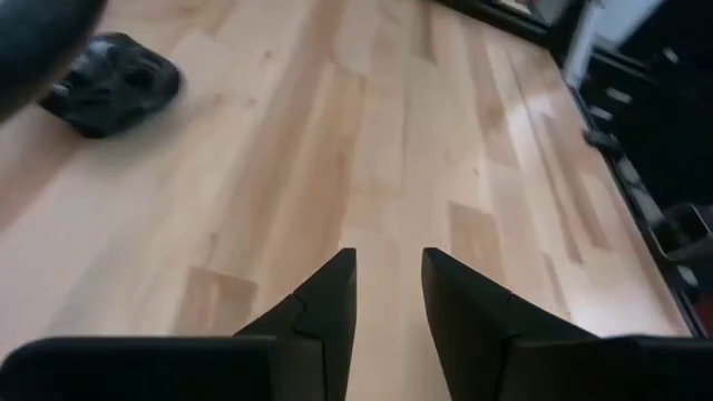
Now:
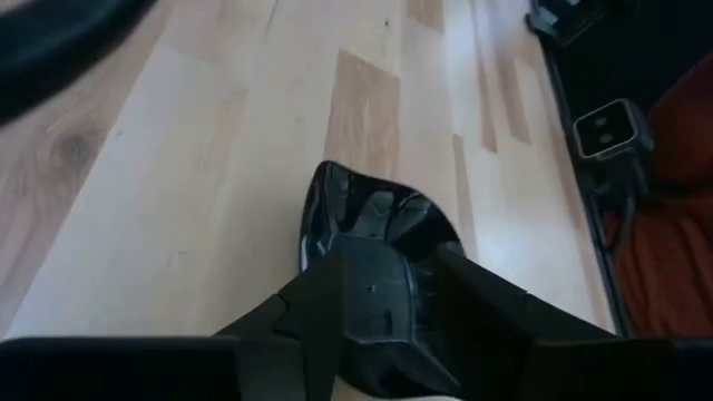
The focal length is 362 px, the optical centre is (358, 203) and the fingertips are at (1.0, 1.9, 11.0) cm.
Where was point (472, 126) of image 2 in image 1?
[557, 243]
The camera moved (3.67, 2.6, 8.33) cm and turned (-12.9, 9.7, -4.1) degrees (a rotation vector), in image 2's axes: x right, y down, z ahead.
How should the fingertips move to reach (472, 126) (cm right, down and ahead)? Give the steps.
Match in image 1: (557, 243)
Lens distortion: small
Without the rotation = (557, 243) rotated by (12.9, -9.7, 4.1) degrees = (483, 172)
Disparity in y = 172 - 126 = 46 px
Pixels from centre = 172 - 203 = -31 px
Depth = (focal length * move down - pixels from centre * move ahead) / disparity = (362 * 2.6 - (-31) * 8.33) / 46 = (941.2 - (-258.23)) / 46 = 1199.43 / 46 = 26.1 cm
Right of the camera = (x - centre x) * depth / focal length = (472 - 358) * 26.1 / 362 = 8.2 cm
Down from the camera = (y - centre y) * depth / focal length = (126 - 203) * 26.1 / 362 = -5.6 cm
From the fingertips = (right, down, depth) - fingertips = (8.2, -5.6, 26.1) - (1.0, 1.9, 11.0) = (7.2, -7.5, 15.1) cm
Between the fingers? no
